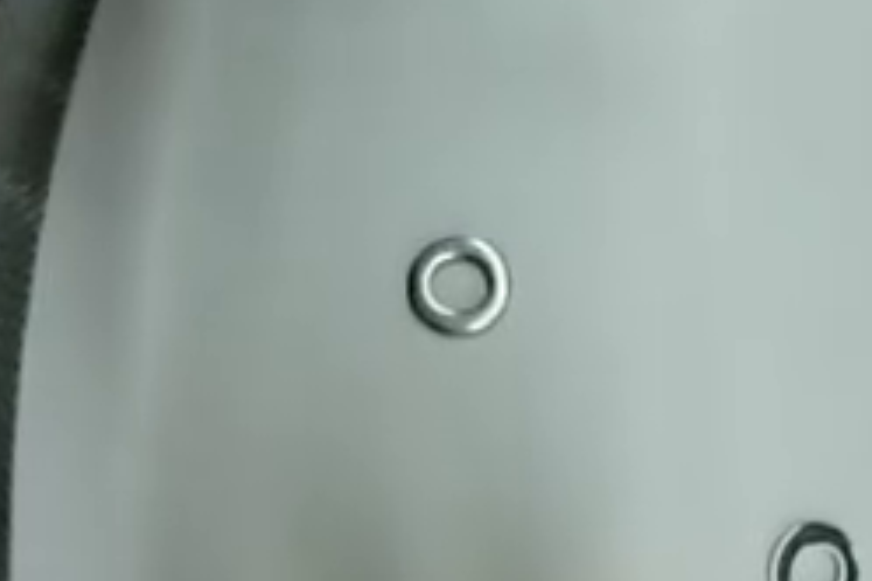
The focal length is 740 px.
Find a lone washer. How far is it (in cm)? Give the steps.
Position in the image: (460, 285)
Endpoints: (407, 287), (509, 287)
Size in pixels = 509 - 407 = 102 px
True size ≈ 1.9 cm
Depth = focal length * true size / size in pixels = 740 * 1.9 / 102 = 13.8 cm
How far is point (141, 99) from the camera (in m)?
0.15
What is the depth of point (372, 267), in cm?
14.2
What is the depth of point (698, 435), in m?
0.13
